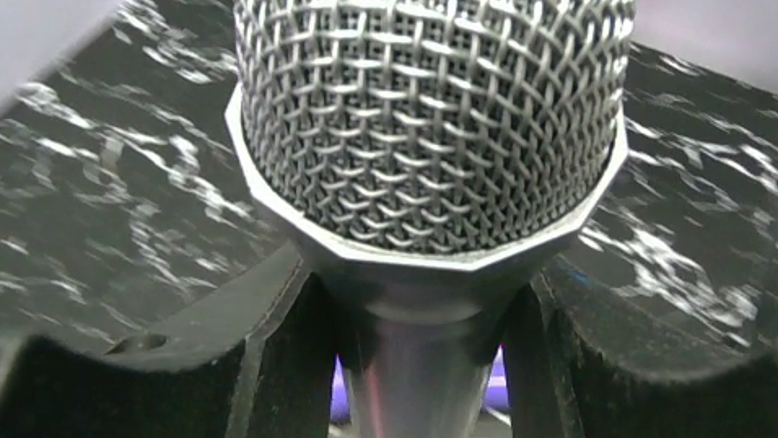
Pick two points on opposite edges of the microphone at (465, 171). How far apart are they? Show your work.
True span ≈ 4.7 cm
Edge pixels: (238, 159), (611, 180)
Span in the image = √((611 - 238)² + (180 - 159)²) = 374 px
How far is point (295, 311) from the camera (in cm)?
8.5
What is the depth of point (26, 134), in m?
0.601
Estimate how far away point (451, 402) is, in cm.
11.4
